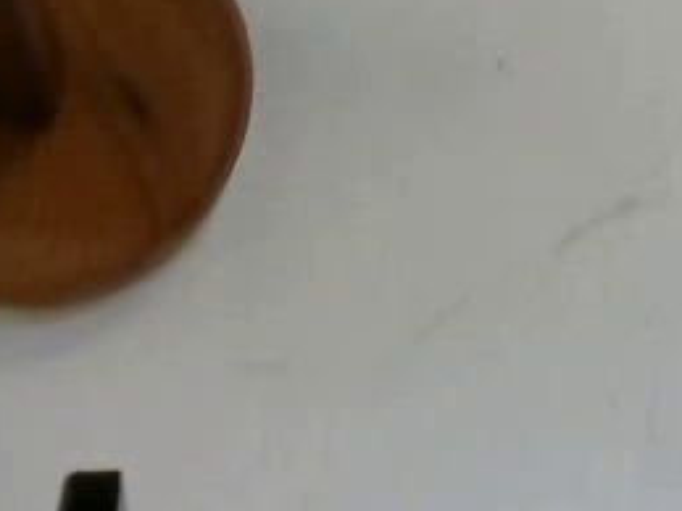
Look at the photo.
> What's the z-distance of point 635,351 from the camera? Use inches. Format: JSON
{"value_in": 19.7}
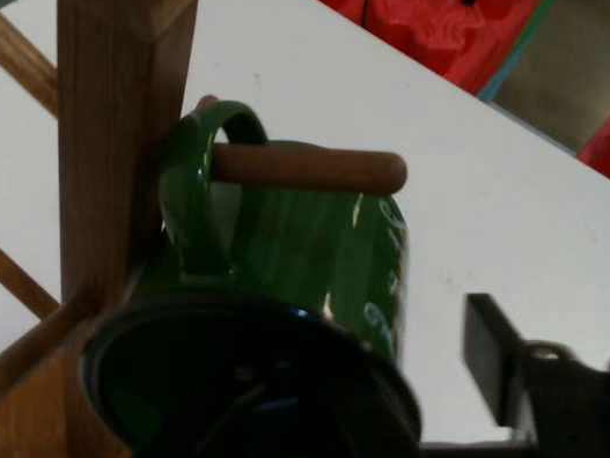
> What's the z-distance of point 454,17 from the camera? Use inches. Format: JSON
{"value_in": 31.0}
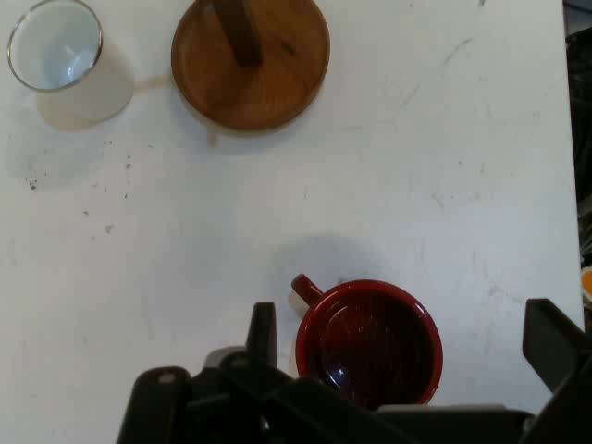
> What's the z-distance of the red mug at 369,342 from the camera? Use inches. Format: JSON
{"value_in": 17.9}
